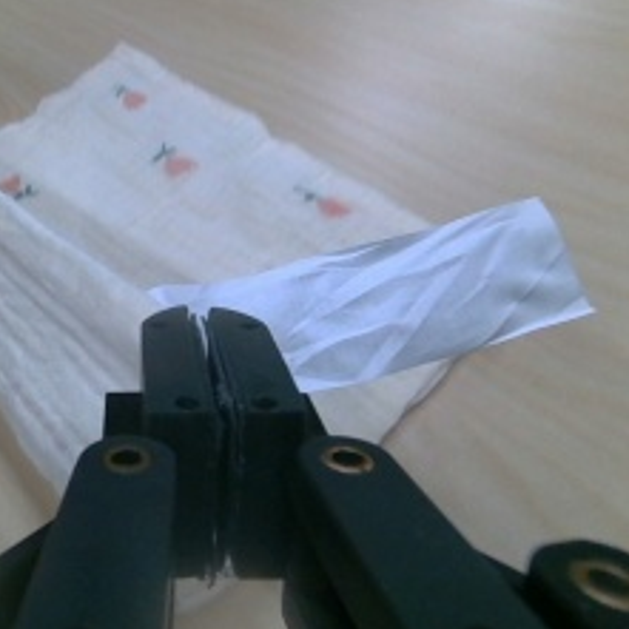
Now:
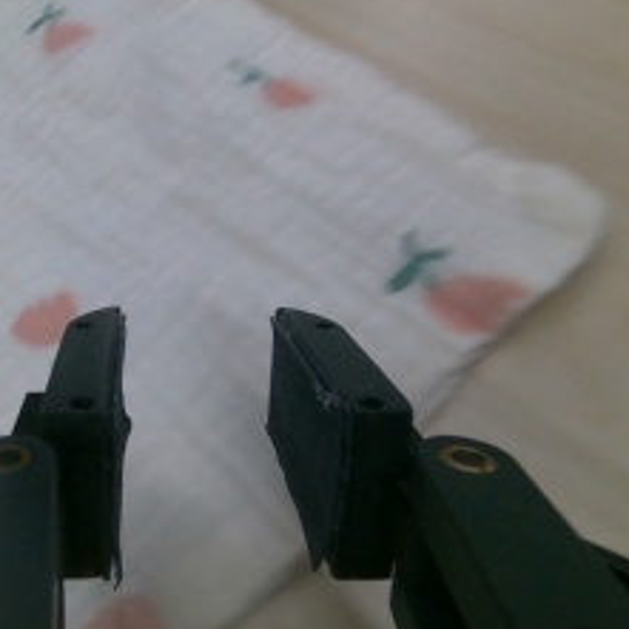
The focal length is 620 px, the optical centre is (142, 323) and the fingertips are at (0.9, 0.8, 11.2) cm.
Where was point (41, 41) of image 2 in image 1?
[163, 168]
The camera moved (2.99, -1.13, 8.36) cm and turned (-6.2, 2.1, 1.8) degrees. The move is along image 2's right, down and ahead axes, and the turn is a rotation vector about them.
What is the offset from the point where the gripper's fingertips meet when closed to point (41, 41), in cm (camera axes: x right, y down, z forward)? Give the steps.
In image 1: (163, 168)
Lens distortion: small
Without the rotation = (163, 168) rotated by (6.2, -2.1, -1.8) degrees = (134, 94)
Disparity in x = 134 − 41 = 93 px
Pixels from centre = 134 − 142 = -8 px
Depth = (focal length × move right − pixels from centre × move ahead) ÷ disparity = (620 × 2.99 − (-8) × 8.36) ÷ 93 = (1853.8 − (-66.88)) ÷ 93 = 1920.68 ÷ 93 = 20.7 cm
Right of the camera = (x − centre x) × depth ÷ focal length = (41 − 142) × 20.7 ÷ 620 = -3.4 cm
Down from the camera = (y − centre y) × depth ÷ focal length = (41 − 323) × 20.7 ÷ 620 = -9.4 cm
Offset = (right, down, depth) − fingertips = (-3.4, -9.4, 20.7) − (0.9, 0.8, 11.2) = (-4.3, -10.2, 9.5) cm
Between the fingers? no
